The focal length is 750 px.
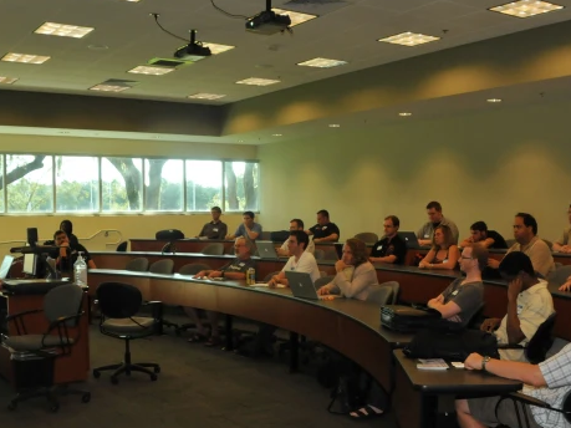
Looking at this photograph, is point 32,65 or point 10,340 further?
point 32,65

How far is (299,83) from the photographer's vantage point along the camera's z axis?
12.4 m

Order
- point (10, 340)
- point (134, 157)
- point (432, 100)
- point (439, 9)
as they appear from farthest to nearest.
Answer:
point (134, 157) → point (432, 100) → point (439, 9) → point (10, 340)

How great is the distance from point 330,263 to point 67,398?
3814 mm

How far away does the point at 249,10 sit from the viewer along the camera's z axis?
762cm

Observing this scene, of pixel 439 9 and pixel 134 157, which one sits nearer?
pixel 439 9

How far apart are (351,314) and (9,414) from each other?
2705mm

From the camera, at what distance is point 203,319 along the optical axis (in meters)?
9.28

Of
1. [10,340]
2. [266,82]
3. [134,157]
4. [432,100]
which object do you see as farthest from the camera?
[134,157]

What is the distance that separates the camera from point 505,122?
37.4 feet

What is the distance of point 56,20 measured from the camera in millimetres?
8126

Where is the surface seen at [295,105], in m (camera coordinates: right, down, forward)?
(0.17, -1.81, 12.63)

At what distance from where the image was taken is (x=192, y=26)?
27.2 feet

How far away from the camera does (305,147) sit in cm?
1585

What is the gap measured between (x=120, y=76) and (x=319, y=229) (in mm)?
3794

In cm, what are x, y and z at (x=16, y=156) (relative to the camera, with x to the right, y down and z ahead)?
(-514, -110, 1487)

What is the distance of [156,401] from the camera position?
20.2 ft

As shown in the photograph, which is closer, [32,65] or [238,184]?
[32,65]

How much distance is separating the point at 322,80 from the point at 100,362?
6.01 metres

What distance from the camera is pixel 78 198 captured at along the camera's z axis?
15543 millimetres

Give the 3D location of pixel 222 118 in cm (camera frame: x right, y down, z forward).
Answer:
(-123, -186, 1495)

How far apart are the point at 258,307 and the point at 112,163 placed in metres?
9.39

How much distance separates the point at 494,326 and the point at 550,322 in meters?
1.07
